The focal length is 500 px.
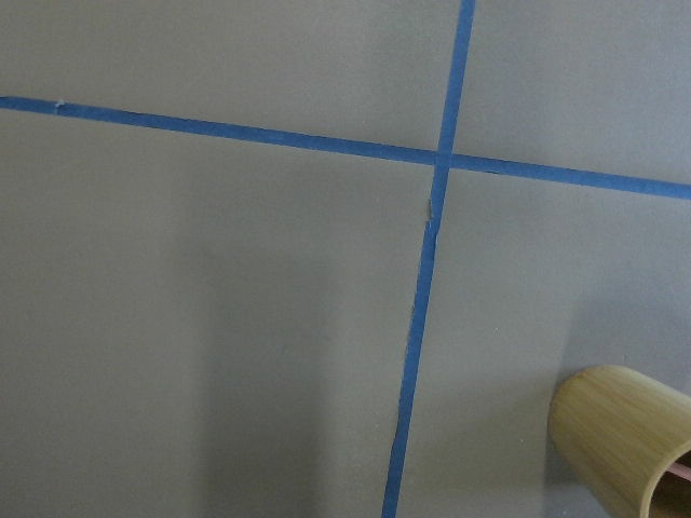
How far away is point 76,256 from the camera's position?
37.1cm

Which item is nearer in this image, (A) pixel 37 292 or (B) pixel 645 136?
(B) pixel 645 136

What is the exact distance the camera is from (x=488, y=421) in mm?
355

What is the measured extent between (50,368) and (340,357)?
0.717 ft

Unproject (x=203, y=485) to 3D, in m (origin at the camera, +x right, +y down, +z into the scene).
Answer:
(-0.106, 0.168, 0.368)

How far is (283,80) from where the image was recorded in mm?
359

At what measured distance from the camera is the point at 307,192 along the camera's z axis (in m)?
0.359

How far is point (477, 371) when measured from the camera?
355 mm

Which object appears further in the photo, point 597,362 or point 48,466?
point 48,466

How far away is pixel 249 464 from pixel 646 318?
30.1cm

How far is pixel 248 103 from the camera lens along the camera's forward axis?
0.361 m

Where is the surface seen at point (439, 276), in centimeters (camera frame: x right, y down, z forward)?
(6.6, 1.4, 35.5)

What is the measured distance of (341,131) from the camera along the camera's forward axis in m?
0.357

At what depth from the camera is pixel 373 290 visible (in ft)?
1.174

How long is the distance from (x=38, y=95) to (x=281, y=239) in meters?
0.212

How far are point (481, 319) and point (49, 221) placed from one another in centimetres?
32.5

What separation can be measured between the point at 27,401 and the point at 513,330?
1.193 feet

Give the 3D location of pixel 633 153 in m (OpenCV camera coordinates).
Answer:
(0.198, -0.072, 0.345)

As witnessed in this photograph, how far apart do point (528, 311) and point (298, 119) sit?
0.213 m

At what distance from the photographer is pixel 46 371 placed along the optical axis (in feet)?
1.226

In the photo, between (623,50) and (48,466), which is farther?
(48,466)
